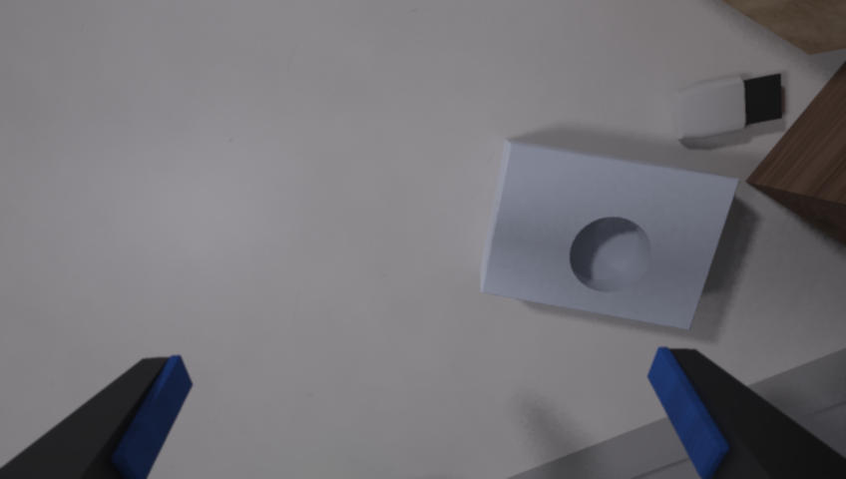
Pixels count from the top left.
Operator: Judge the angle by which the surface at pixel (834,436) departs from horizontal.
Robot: 0°
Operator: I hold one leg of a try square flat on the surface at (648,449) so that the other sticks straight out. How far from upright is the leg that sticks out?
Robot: 90°
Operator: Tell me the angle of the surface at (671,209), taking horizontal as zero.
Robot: 0°
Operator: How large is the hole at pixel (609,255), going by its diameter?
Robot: 2.5 cm
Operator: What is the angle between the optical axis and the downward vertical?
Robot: 16°
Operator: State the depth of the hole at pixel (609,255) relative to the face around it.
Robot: 1.2 cm
